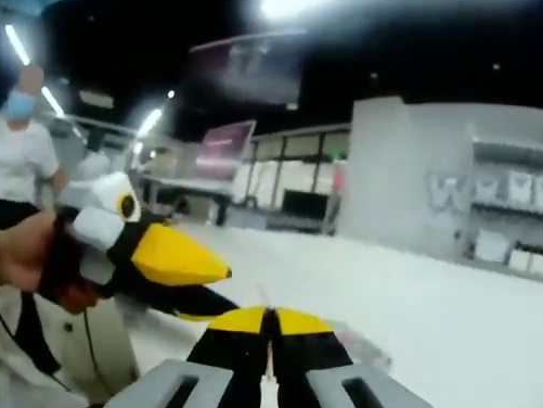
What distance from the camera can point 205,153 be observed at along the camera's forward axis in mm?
936

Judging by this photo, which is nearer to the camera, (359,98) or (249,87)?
(249,87)

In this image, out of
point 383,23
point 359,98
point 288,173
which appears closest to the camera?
point 383,23

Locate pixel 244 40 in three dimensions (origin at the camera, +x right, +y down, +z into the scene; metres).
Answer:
(-0.107, -0.683, 0.780)

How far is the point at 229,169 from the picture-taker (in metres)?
0.786

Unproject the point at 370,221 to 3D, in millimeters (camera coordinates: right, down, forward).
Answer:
(1365, 251, 2966)

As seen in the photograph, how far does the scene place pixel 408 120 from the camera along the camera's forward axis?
2.642m

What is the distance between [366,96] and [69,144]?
5.797 m

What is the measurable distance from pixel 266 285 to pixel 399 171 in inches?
117.84

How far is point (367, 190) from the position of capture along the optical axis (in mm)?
3059

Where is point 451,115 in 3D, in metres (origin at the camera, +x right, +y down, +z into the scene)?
(2.364, -1.128, 2.141)

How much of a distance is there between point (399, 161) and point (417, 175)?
0.343m

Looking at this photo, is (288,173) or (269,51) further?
(288,173)

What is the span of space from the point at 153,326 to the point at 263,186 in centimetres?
501.1

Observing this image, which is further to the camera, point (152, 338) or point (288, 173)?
point (288, 173)

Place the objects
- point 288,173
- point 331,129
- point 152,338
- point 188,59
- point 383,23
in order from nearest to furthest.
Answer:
point 152,338, point 188,59, point 383,23, point 331,129, point 288,173

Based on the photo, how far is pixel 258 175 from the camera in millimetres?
5265

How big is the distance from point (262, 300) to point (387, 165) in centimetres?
312.8

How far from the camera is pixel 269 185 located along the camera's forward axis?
501.8cm

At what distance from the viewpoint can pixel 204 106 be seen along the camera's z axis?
0.845 metres

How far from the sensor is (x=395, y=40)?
6.473 feet

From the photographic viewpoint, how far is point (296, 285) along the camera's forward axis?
1.125ft

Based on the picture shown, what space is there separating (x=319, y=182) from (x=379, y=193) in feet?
4.621
